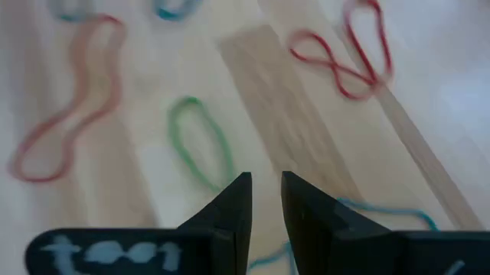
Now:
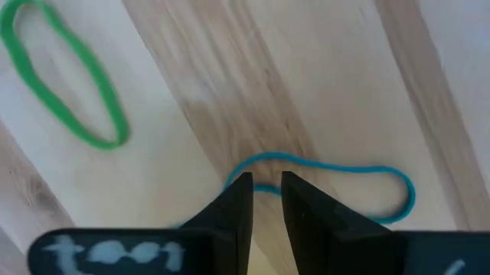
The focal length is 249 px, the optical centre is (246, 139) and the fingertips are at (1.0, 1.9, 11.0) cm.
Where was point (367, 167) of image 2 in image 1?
[400, 210]
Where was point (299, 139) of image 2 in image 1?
[351, 189]
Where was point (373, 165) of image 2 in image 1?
[404, 208]
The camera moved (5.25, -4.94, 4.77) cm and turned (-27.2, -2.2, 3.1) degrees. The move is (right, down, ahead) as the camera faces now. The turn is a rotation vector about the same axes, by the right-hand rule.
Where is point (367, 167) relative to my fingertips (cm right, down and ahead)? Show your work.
In image 1: (400, 210)
Lens distortion: small
Without the rotation = (400, 210) rotated by (27.2, 2.2, -3.1) degrees = (412, 81)
Parallax in y = 81 - 167 = -86 px
Pixels from centre = 81 - 139 = -58 px
Depth = (focal length × move down - pixels from centre × move ahead) / parallax = (249 × (-4.94) - (-58) × 4.77) / (-86) = (-1230.06 - (-276.66)) / (-86) = -953.4 / (-86) = 11.1 cm
Right of the camera = (x - centre x) × depth / focal length = (367 - 246) × 11.1 / 249 = 5.4 cm
Down from the camera = (y - centre y) × depth / focal length = (167 - 139) × 11.1 / 249 = 1.2 cm
Offset = (right, down, depth) - fingertips = (5.4, 1.2, 11.1) - (1.0, 1.9, 11.0) = (4.4, -0.7, 0.1) cm
Between the fingers? maybe
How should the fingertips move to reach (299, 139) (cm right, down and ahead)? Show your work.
In image 1: (351, 189)
Lens distortion: small
Without the rotation = (351, 189) rotated by (27.2, 2.2, -3.1) degrees = (365, 62)
Parallax in y = 62 - 139 = -77 px
Pixels from centre = 62 - 139 = -77 px
Depth = (focal length × move down - pixels from centre × move ahead) / parallax = (249 × (-4.94) - (-77) × 4.77) / (-77) = (-1230.06 - (-367.29)) / (-77) = -862.77 / (-77) = 11.2 cm
Right of the camera = (x - centre x) × depth / focal length = (299 - 246) × 11.2 / 249 = 2.4 cm
Down from the camera = (y - centre y) × depth / focal length = (139 - 139) × 11.2 / 249 = 0.0 cm
Offset = (right, down, depth) - fingertips = (2.4, 0.0, 11.2) - (1.0, 1.9, 11.0) = (1.4, -1.9, 0.2) cm
Between the fingers? maybe
